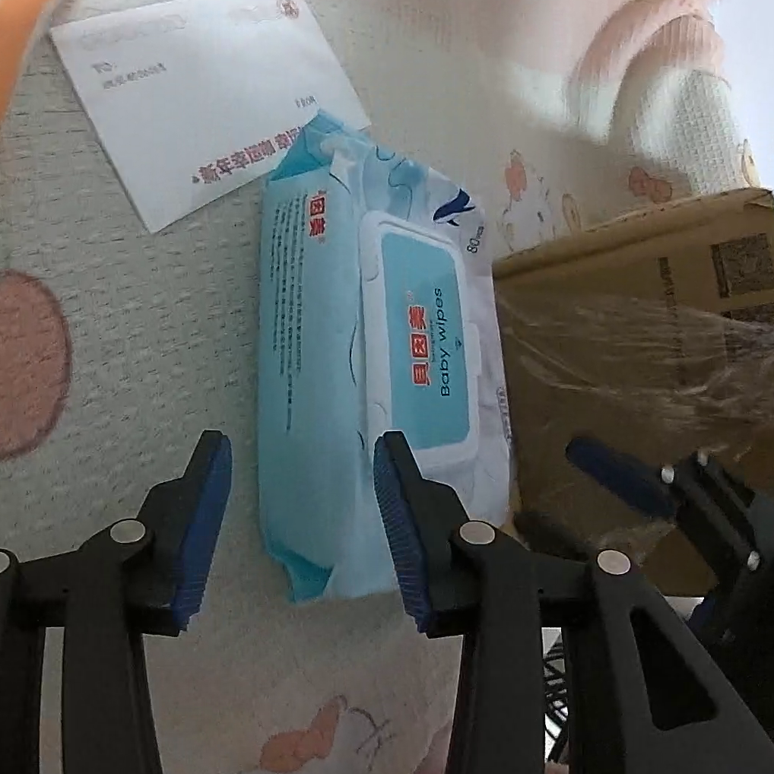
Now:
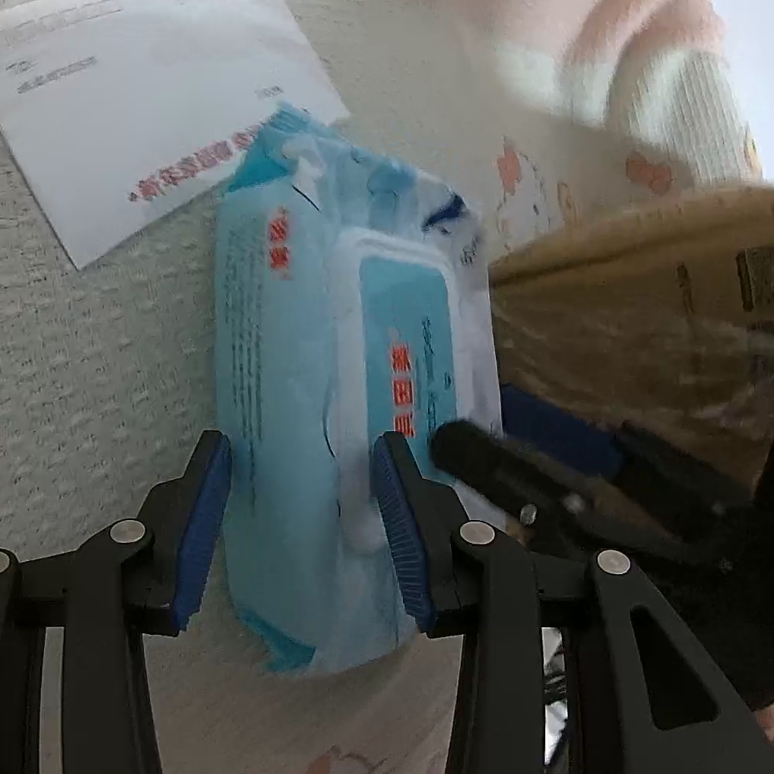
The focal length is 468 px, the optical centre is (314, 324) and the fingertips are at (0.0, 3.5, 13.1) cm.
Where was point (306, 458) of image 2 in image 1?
[335, 398]
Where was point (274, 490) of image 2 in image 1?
[306, 424]
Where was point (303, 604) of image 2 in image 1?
[326, 532]
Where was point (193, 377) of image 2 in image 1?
[240, 329]
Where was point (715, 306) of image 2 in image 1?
[694, 295]
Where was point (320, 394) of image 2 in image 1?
[349, 341]
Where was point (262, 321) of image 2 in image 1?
[303, 277]
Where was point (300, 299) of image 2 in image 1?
[335, 258]
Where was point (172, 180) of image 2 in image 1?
[227, 169]
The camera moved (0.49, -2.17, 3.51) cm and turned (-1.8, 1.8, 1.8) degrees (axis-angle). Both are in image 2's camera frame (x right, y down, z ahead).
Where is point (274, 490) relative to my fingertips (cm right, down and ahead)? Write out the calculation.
In image 1: (306, 424)
Lens distortion: too large to triangulate
Depth ≈ 12.2 cm
Right of the camera ≈ -1.1 cm
Down from the camera ≈ 4.5 cm
From the fingertips = (right, down, depth) − fingertips = (-1.1, 4.5, 12.2) − (0.0, 3.5, 13.1) = (-1.1, 1.0, -0.9) cm
Would the fingertips close on that exact spot? yes
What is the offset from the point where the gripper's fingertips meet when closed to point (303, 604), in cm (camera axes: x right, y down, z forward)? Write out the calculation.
In image 1: (326, 532)
Lens distortion: too large to triangulate
Depth ≈ 11.4 cm
Right of the camera ≈ -0.3 cm
Down from the camera ≈ 7.8 cm
From the fingertips = (right, down, depth) − fingertips = (-0.3, 7.8, 11.4) − (0.0, 3.5, 13.1) = (-0.3, 4.3, -1.7) cm
Would the fingertips close on that exact spot? no
